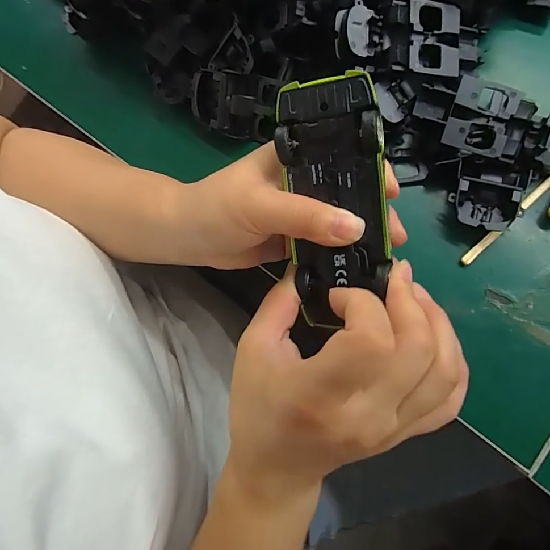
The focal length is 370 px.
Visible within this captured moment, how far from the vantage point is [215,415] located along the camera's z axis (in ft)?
1.02

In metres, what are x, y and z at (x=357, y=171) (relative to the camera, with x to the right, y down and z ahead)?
(0.042, -0.052, 0.182)

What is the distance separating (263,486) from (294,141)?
0.17 m

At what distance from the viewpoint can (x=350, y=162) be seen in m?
0.18

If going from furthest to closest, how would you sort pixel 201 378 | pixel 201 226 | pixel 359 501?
pixel 359 501
pixel 201 378
pixel 201 226

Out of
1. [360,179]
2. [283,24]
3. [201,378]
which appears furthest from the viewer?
[201,378]

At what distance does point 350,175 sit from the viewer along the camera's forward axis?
0.18 metres

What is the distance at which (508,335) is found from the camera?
215mm

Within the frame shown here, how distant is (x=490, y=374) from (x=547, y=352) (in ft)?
0.12

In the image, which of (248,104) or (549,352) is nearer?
(549,352)

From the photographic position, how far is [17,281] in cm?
21.1

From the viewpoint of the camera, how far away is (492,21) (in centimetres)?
24.4

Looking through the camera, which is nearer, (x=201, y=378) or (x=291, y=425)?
(x=291, y=425)

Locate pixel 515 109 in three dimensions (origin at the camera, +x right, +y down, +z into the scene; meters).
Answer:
(0.146, -0.101, 0.208)

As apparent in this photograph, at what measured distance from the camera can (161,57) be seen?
0.28 meters

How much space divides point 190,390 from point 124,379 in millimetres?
89

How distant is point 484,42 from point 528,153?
0.309 ft

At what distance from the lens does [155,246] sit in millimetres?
248

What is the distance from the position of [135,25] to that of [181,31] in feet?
0.17

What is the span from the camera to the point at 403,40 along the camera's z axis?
0.731 feet

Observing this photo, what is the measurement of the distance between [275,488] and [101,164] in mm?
238

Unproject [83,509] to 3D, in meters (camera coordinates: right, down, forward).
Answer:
(-0.085, 0.105, 0.186)

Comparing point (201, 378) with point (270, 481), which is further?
point (201, 378)
